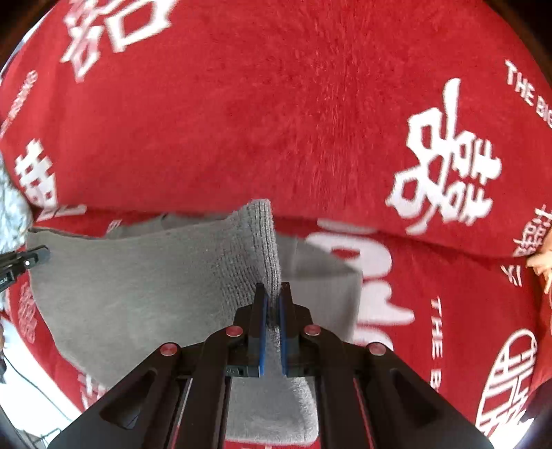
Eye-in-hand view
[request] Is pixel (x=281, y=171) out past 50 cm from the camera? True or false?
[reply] false
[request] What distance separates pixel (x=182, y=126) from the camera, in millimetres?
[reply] Maybe 186 mm.
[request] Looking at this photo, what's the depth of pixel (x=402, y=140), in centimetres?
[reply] It's roughly 16.3 cm from the lens.
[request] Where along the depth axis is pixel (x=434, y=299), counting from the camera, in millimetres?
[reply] Estimated at 269 mm.
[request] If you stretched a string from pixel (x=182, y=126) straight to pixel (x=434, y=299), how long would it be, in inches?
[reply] About 17.2 in.
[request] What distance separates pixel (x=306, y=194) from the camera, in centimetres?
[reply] 23.9 cm from the camera.
